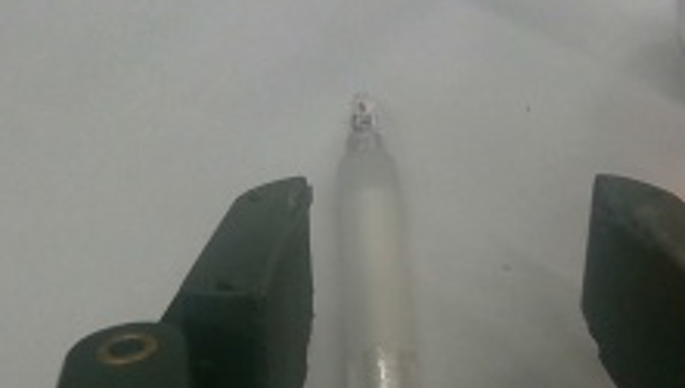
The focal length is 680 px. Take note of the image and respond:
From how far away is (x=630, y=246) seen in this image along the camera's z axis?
0.08 metres

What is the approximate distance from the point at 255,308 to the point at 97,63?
110 millimetres

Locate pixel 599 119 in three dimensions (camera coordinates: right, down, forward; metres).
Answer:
(0.053, -0.015, 0.134)

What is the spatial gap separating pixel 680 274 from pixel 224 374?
0.05m

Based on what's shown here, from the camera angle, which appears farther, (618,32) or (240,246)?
(618,32)

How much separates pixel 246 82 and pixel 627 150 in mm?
82

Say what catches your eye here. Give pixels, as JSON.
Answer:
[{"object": "clear pen", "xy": [379, 330]}]

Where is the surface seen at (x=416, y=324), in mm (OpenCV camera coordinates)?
(14, 23, 119)

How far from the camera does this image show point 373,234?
0.13 meters

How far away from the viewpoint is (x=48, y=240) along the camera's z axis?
0.460 feet

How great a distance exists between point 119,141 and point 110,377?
0.09 metres

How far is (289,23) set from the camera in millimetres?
160

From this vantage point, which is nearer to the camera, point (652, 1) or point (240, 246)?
point (240, 246)

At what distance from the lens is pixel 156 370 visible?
0.07 m

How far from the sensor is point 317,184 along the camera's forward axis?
0.14m

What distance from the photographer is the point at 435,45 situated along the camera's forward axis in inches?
5.92

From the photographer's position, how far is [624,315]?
8.4cm

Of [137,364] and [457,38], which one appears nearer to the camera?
[137,364]
